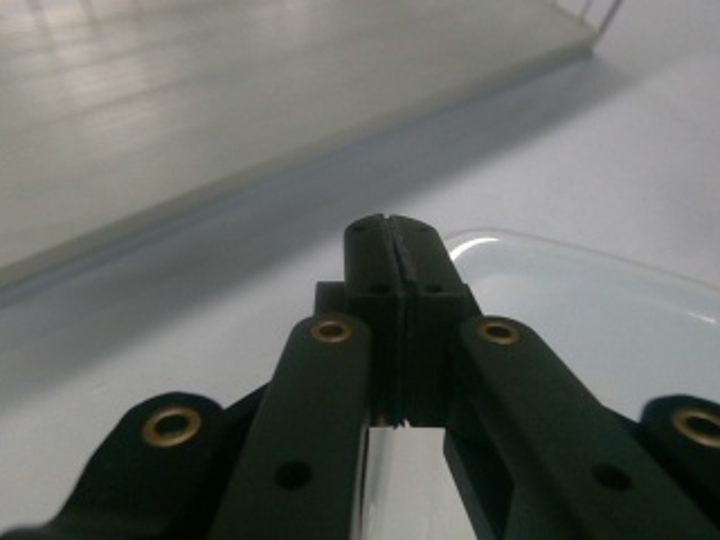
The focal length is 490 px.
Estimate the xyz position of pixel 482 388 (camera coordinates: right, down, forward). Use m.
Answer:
(0.017, 0.017, 0.069)

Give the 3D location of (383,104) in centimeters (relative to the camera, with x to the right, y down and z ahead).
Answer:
(1.2, -8.5, 25.0)

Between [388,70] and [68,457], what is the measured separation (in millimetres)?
232

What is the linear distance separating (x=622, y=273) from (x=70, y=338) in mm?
233

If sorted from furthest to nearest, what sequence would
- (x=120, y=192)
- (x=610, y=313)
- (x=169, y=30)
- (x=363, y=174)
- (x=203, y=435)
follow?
(x=169, y=30) → (x=363, y=174) → (x=610, y=313) → (x=120, y=192) → (x=203, y=435)

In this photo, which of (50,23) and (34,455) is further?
(50,23)

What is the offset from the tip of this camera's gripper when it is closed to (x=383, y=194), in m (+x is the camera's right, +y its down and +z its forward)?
(0.003, -0.038, 0.123)

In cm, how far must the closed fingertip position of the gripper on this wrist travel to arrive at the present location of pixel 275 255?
10.2

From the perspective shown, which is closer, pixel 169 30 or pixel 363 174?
pixel 363 174

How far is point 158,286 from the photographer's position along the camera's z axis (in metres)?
0.186

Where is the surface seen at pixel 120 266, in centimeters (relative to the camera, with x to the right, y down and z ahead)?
(-9.3, -0.1, 18.9)

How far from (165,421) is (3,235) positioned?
152mm

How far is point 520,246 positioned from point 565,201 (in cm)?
4.6

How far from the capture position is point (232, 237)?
20.6 cm

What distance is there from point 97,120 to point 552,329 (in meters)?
0.216

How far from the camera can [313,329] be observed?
0.080m

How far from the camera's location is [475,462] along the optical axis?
0.075 meters

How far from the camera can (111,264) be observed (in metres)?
0.188

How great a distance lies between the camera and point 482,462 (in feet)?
0.240

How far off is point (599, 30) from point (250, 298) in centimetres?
32.8

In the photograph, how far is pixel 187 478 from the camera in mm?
54

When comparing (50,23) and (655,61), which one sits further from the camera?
(655,61)

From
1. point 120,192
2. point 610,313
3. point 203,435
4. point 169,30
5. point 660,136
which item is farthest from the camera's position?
point 660,136

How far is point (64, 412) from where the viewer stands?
15.4cm

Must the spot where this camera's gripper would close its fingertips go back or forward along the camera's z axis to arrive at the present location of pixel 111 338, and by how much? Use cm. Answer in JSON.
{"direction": "forward", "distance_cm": 5.9}

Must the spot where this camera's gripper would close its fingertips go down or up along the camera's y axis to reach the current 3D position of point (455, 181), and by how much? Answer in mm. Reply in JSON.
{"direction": "up", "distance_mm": 47}

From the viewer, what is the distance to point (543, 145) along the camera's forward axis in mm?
278
